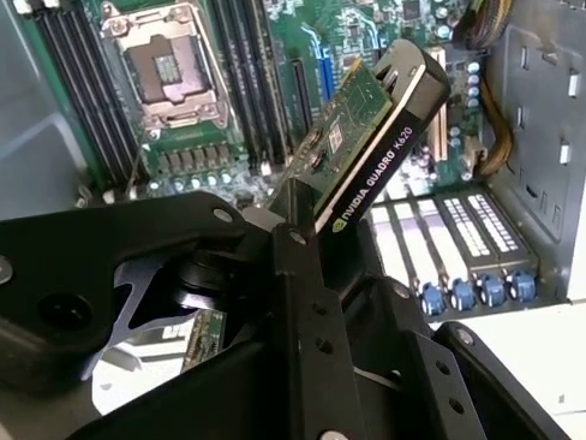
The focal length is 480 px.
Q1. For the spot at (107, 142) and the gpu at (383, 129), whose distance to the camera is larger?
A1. Probably the spot at (107, 142).

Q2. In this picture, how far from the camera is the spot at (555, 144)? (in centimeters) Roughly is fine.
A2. 27 centimeters, roughly.

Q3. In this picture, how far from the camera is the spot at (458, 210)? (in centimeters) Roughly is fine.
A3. I'd say 38 centimeters.

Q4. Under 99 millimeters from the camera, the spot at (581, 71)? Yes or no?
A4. no

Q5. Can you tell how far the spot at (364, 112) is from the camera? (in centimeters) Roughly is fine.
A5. Depth: 14 centimeters.

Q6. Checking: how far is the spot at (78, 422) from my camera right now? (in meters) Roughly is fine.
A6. Maybe 0.06 meters.

